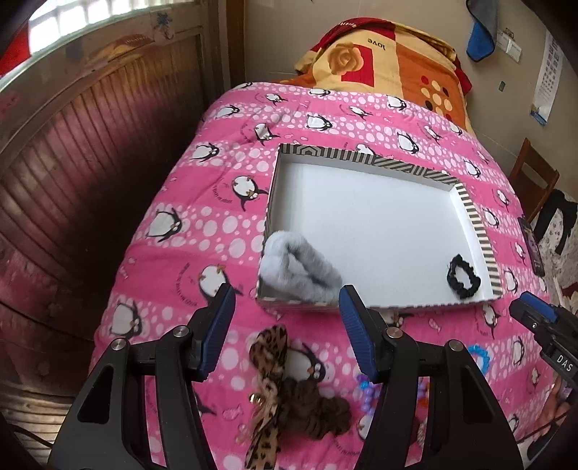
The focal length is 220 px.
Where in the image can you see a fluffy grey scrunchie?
(296, 269)

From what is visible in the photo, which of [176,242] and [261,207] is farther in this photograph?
[261,207]

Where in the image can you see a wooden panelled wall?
[90,152]

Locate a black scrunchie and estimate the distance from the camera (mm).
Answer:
(464,276), 241 mm

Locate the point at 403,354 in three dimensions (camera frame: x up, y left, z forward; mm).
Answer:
(-41, -41, 62)

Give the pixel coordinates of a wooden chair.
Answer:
[534, 180]

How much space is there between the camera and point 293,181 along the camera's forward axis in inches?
12.20

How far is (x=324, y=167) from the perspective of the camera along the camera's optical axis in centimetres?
32.9

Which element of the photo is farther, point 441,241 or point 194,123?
point 194,123

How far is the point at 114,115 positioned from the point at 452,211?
0.613m

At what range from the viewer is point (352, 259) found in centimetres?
25.1

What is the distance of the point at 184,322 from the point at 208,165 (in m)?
0.226

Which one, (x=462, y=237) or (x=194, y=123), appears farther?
(x=194, y=123)

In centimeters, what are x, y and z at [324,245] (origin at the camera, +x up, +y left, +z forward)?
(-1.0, -4.5, 25.9)

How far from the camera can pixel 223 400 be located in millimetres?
164

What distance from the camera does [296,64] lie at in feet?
1.953

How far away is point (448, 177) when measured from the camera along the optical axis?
307 mm

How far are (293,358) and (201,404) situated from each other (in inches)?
4.11

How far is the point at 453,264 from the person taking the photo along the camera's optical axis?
0.239m

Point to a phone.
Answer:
(533, 249)

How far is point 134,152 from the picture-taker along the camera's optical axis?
0.348 metres

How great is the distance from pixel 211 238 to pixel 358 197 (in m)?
0.205

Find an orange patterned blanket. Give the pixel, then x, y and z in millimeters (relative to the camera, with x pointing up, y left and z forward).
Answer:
(382, 61), at (488, -269, 432)
